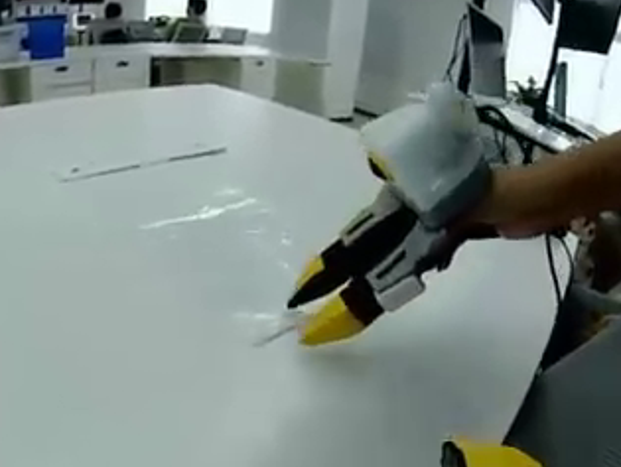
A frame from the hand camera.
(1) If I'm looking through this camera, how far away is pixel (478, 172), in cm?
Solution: 26 cm
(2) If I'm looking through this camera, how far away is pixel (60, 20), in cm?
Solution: 195 cm
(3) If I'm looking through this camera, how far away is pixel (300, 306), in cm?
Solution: 37 cm
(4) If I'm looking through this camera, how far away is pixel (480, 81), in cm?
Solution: 98 cm
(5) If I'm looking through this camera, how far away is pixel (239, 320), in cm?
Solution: 33 cm
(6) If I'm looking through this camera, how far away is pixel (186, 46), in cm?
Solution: 322 cm
